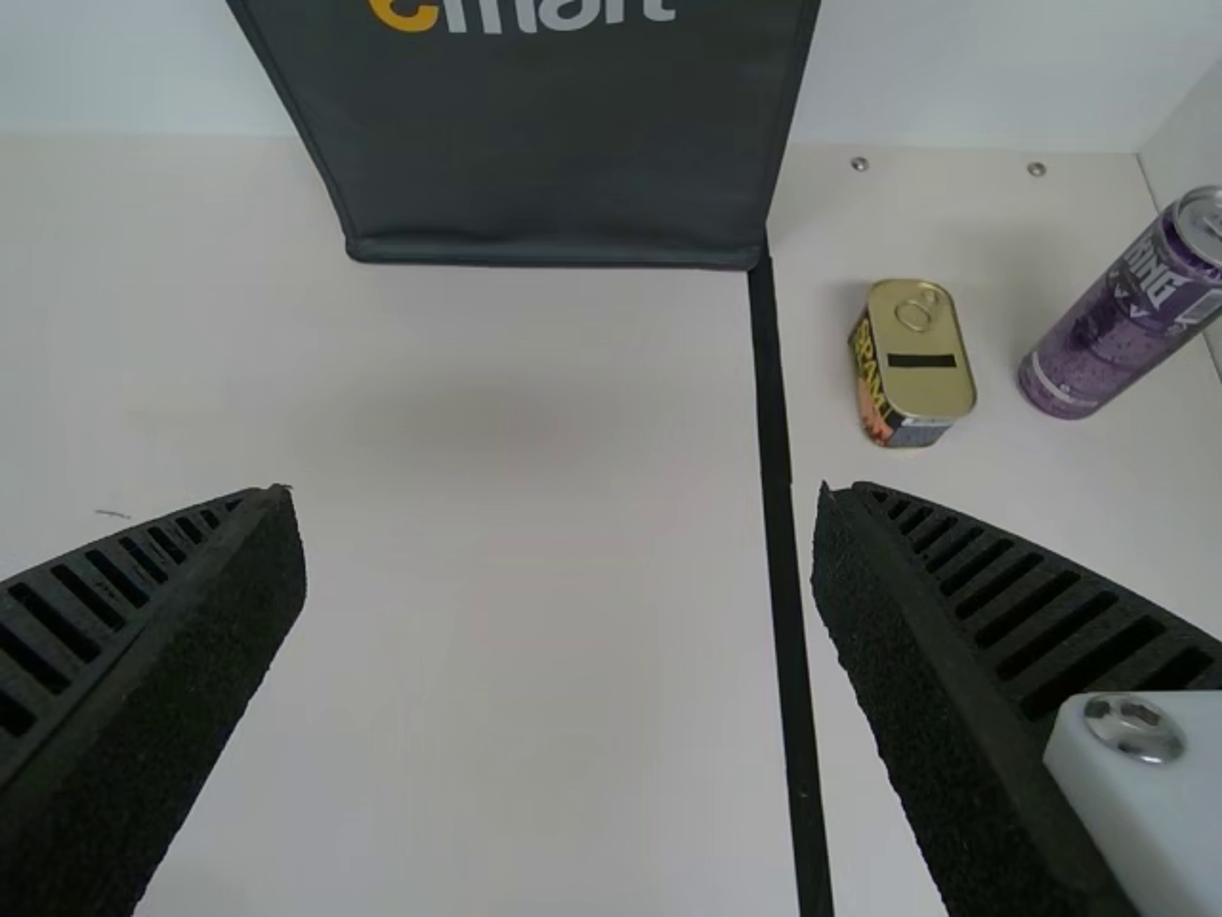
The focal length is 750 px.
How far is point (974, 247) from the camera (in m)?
0.554
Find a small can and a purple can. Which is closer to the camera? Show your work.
Small can: pixel (915, 363), depth ≈ 46.0 cm
Purple can: pixel (1127, 314), depth ≈ 41.0 cm
Comparison: 41.0 < 46.0
Closer: purple can
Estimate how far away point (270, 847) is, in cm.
38.0
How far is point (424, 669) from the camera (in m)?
0.419
